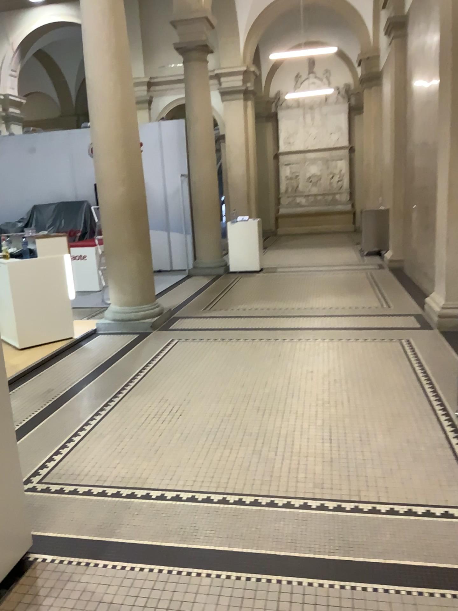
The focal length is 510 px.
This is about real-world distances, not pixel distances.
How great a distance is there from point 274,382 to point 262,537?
6.22ft

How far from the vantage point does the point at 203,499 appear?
254 centimetres

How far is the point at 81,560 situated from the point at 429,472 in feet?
5.77

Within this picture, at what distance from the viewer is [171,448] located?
3076 millimetres

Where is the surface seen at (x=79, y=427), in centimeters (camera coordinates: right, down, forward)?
(-101, 87, 343)

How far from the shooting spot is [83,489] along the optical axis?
2.67 meters

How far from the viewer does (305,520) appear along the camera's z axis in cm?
233

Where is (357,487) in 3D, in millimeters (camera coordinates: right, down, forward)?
(654, 948, 2562)

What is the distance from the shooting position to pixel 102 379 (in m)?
4.34

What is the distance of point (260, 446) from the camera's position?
3.05m

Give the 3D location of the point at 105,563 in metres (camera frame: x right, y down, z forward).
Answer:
(-0.52, 1.11, 2.13)

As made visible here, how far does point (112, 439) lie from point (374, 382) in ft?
6.64

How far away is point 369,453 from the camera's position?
2887mm

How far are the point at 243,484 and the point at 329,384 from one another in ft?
5.00

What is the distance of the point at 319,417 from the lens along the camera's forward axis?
3.39 m

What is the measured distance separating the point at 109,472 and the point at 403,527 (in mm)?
1549

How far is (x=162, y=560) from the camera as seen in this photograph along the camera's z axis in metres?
2.12
